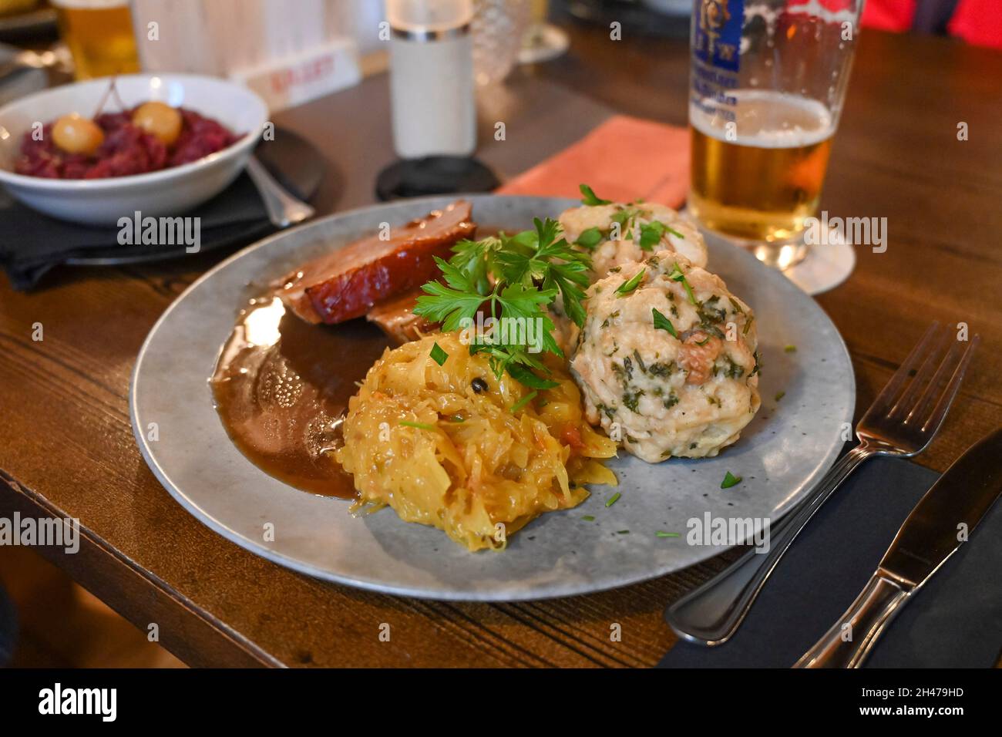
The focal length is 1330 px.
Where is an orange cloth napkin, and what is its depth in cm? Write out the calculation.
Location: (614, 166)
Edges: (498, 190), (688, 153)
Size in pixels = sqrt((688 - 498)^2 + (190 - 153)^2) = 194 px
Real size ≈ 10.7 cm
Depth = focal length * real size / size in pixels = 1330 * 10.7 / 194 = 73.4 cm
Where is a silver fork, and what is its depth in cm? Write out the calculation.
Location: (878, 437)
Edges: (685, 639), (974, 338)
Size in pixels = sqrt((974 - 685)^2 + (639 - 338)^2) = 417 px
Real size ≈ 16.0 cm
Depth = focal length * real size / size in pixels = 1330 * 16.0 / 417 = 51.0 cm
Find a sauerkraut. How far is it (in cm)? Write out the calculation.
Location: (467, 443)
Edges: (344, 419), (611, 471)
Size in pixels = sqrt((611 - 344)^2 + (471 - 419)^2) = 272 px
Real size ≈ 9.8 cm
Depth = focal length * real size / size in pixels = 1330 * 9.8 / 272 = 47.9 cm
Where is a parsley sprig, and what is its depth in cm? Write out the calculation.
Location: (510, 294)
Edges: (416, 314), (590, 266)
Size in pixels = sqrt((590 - 416)^2 + (314 - 266)^2) = 180 px
Real size ≈ 7.0 cm
Depth = focal length * real size / size in pixels = 1330 * 7.0 / 180 = 51.7 cm
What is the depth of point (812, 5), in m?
0.591
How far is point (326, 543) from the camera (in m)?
0.451
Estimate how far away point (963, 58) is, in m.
0.883
